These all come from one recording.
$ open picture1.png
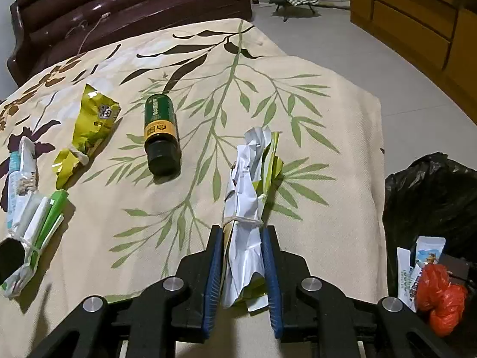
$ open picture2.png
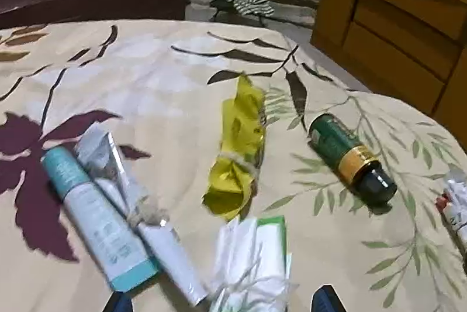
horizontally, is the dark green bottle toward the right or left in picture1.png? Left
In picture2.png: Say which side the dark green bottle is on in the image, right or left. Right
